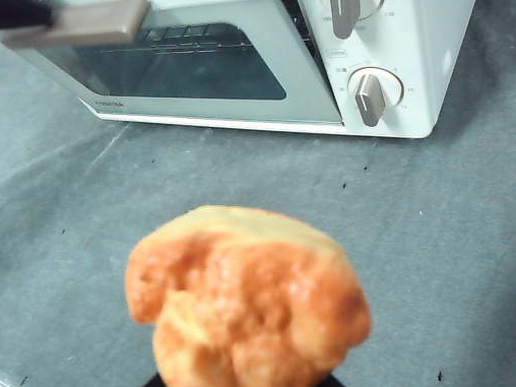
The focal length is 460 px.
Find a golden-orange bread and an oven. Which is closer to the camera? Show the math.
Golden-orange bread: pixel (248, 316), depth ≈ 8.0 cm
Oven: pixel (395, 42), depth ≈ 26.7 cm
Compare the depths: 8.0 < 26.7
Closer to the camera: golden-orange bread
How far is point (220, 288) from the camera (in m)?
0.081
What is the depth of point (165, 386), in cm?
9.3
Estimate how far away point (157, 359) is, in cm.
8.4
